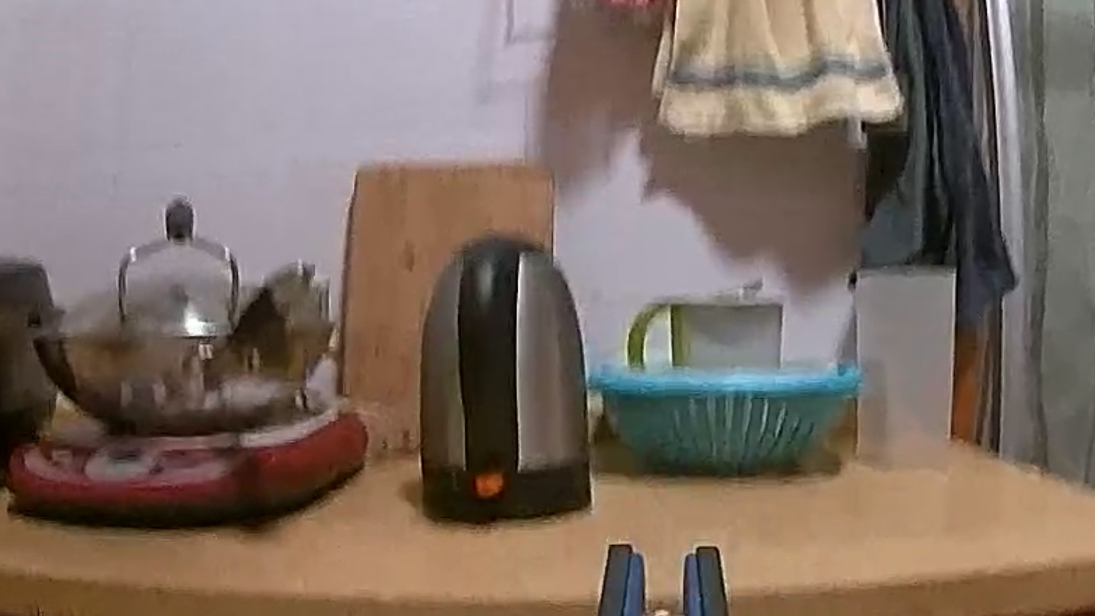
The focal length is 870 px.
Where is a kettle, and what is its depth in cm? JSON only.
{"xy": [506, 371], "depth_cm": 66.0}
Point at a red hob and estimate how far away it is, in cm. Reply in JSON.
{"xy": [93, 478], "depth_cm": 59.0}
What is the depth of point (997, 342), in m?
1.238
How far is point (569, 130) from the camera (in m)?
1.064
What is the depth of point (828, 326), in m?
1.112
